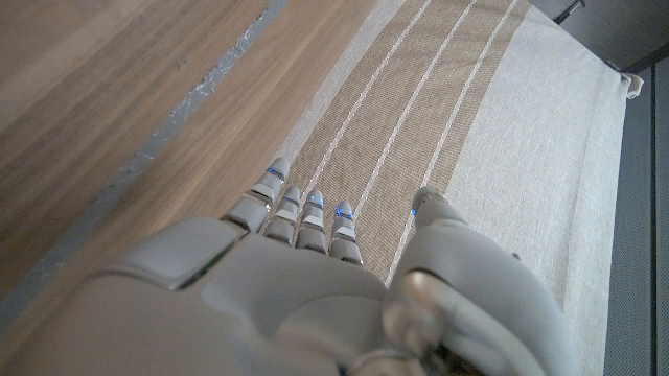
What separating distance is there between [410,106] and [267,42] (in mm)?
419

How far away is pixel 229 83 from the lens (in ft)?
0.693

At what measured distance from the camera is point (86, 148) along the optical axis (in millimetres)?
125

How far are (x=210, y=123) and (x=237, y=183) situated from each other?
0.527 feet

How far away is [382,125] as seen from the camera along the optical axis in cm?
53.0

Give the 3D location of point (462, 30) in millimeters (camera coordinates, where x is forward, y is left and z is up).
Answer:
(664, -380, 432)

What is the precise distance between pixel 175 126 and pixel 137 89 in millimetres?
46

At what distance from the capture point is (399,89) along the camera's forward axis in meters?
0.569

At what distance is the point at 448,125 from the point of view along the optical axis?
22.22 inches

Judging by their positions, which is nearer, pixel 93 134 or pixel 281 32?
pixel 93 134

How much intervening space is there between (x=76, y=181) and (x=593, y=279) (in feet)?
2.809

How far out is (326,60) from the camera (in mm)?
474

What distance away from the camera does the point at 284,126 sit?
0.444m

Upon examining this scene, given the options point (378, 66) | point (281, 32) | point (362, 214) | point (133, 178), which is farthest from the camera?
point (378, 66)

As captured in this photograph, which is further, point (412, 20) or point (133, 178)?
point (412, 20)

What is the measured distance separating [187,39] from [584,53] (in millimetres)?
1109

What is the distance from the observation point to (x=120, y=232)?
18.3 centimetres

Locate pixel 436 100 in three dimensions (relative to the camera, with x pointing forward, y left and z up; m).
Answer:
(0.580, -0.266, 0.215)

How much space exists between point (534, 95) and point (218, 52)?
2.680 feet

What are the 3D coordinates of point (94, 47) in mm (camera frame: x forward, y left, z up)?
(104, 106, 61)

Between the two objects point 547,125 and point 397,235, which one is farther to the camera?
point 547,125

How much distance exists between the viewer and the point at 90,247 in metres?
0.163

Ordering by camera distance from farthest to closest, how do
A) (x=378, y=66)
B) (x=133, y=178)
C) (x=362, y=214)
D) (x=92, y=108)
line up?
(x=378, y=66)
(x=362, y=214)
(x=133, y=178)
(x=92, y=108)
